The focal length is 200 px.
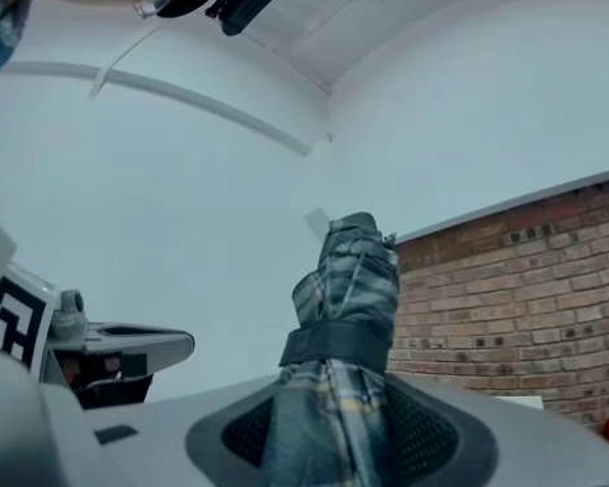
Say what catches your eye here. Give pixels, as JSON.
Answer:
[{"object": "umbrella", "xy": [335, 377]}]

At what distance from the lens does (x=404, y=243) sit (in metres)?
0.97

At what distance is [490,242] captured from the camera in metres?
0.62

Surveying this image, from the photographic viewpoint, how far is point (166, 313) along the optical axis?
582 mm

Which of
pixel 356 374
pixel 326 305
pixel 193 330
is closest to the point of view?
pixel 356 374

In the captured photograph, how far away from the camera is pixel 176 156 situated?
2.543 ft

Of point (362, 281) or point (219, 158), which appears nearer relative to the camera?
point (362, 281)

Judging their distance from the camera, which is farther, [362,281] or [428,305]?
[428,305]

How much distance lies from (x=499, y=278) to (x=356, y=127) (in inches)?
49.01

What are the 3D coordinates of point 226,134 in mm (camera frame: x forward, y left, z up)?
(973, 410, 566)

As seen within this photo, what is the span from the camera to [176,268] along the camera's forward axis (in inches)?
25.79

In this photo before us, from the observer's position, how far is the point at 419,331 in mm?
788

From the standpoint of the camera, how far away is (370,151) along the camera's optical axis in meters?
1.10

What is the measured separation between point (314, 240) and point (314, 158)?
20.86 inches

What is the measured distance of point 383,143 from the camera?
1.03m

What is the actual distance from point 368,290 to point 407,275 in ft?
3.19

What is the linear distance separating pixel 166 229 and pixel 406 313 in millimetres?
1118

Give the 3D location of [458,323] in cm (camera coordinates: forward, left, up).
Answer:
(65.1, -66.7, -33.3)
